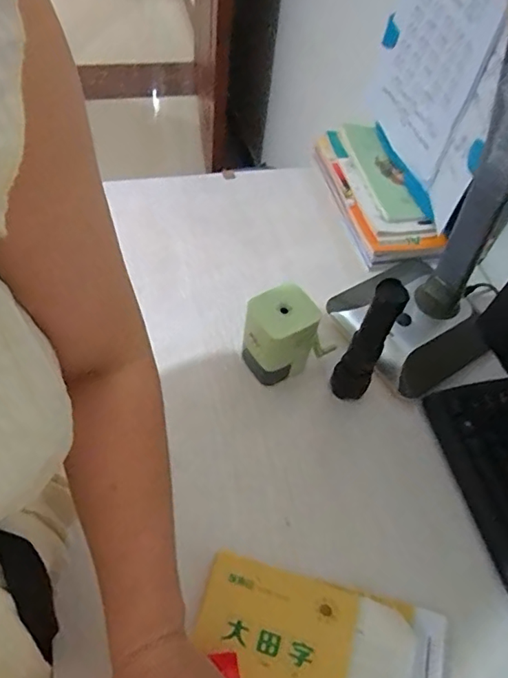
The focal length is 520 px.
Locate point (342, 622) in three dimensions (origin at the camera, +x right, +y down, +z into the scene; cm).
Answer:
(7.6, 24.4, 44.9)

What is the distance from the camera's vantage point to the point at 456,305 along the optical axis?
63.2 centimetres

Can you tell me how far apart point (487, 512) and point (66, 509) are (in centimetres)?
40.9

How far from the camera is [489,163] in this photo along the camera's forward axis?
461mm

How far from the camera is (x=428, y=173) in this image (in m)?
0.714

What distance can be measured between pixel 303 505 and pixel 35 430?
34.5 cm

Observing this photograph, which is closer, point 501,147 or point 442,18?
point 501,147

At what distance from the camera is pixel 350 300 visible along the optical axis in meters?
0.676

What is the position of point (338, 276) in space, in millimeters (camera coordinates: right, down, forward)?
(114, -84, 703)

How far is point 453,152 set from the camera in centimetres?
64.7

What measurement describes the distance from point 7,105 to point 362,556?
485 mm

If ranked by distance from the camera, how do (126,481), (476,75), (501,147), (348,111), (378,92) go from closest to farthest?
1. (126,481)
2. (501,147)
3. (476,75)
4. (378,92)
5. (348,111)

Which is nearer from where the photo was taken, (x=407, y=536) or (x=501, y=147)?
(x=501, y=147)

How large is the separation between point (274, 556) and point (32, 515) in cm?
23.7

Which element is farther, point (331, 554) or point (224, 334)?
point (224, 334)

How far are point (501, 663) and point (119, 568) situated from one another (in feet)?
1.173

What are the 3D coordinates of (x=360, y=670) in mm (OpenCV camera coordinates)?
(89, 278, 436)

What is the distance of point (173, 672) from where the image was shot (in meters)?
0.329

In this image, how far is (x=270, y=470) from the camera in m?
0.552

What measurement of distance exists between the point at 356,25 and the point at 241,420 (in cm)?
72.5

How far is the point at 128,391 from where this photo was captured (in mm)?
342

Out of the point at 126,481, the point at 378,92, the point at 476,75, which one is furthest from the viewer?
the point at 378,92

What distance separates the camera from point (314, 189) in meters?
0.799
